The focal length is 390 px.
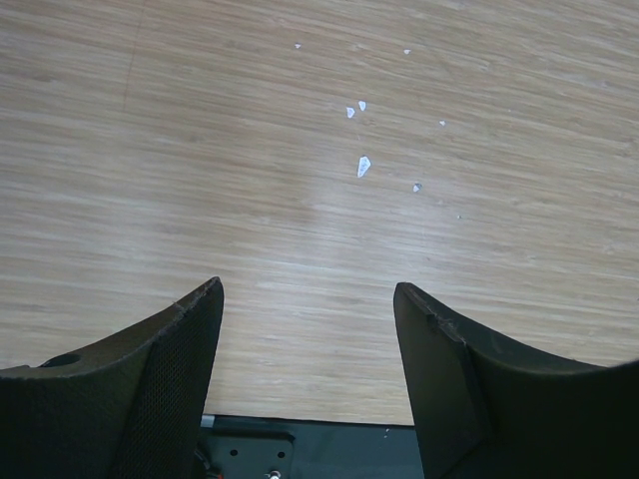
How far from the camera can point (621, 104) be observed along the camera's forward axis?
323 millimetres

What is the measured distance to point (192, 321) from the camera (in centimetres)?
10.9

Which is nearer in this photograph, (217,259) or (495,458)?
(495,458)

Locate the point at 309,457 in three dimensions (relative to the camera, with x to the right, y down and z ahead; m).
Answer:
(-0.010, 0.193, 0.348)

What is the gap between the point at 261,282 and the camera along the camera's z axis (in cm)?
31.0

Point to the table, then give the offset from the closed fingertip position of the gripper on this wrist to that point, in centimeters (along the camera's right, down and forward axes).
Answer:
[319,190], offset (0.3, -5.8, 15.3)

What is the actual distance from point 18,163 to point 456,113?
32.0 centimetres

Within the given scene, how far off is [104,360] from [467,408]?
7.4cm

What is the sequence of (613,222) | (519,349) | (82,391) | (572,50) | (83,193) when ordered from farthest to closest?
(613,222) → (572,50) → (83,193) → (519,349) → (82,391)

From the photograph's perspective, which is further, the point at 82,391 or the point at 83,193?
the point at 83,193

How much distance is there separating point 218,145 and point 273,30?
89 mm

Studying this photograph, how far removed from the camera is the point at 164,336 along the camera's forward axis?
90mm

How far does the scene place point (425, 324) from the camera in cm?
11.0

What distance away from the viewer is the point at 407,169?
30.9 centimetres

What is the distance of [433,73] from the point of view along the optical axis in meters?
0.30

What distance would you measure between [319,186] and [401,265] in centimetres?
9.6

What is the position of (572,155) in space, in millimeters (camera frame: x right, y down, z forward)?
(212, -73, 327)

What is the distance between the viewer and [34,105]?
26.1 centimetres
